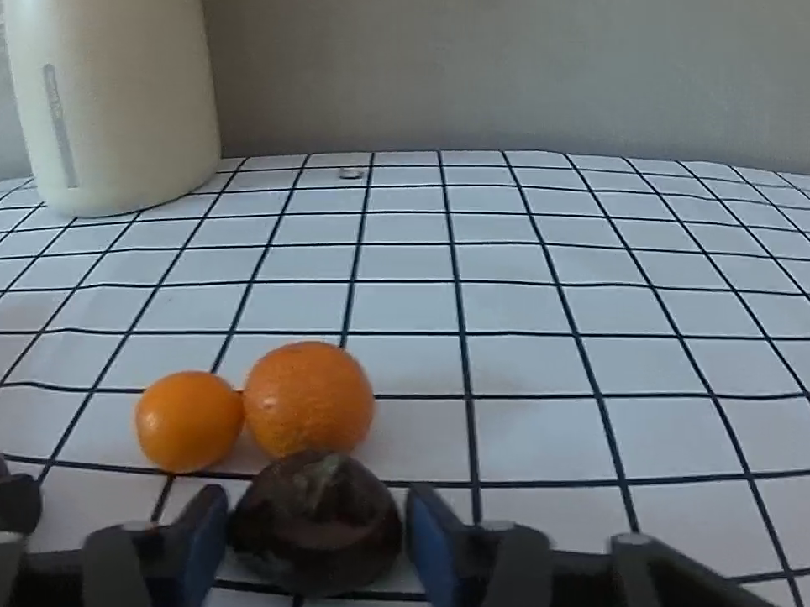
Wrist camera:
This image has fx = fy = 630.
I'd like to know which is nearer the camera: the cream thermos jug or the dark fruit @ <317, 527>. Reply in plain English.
Closer: the dark fruit
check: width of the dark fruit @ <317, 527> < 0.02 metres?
no
